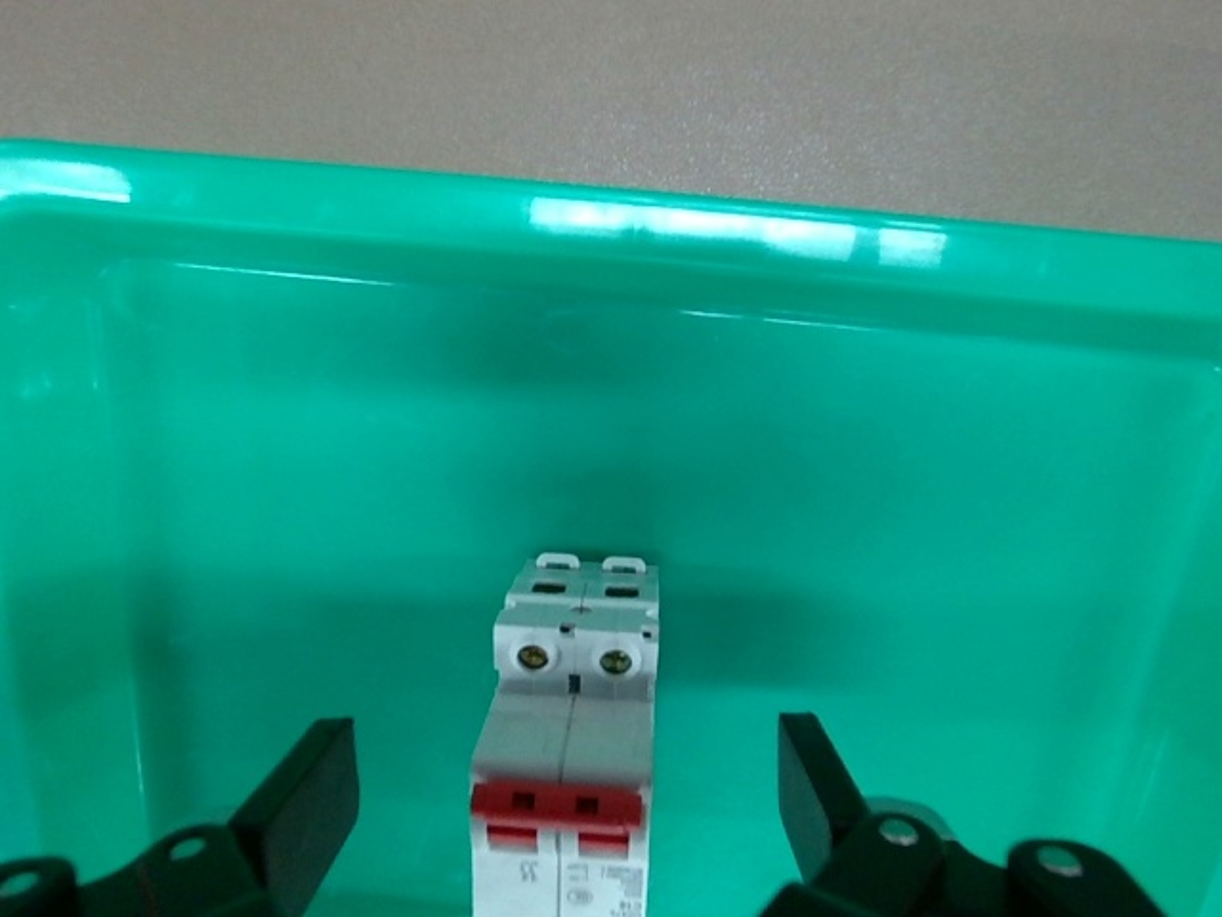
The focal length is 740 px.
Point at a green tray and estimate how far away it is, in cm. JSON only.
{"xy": [909, 453], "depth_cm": 18.5}
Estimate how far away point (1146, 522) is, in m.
0.185
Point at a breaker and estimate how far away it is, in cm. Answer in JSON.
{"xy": [562, 765], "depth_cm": 13.9}
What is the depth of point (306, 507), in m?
0.200
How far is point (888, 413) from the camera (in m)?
0.183
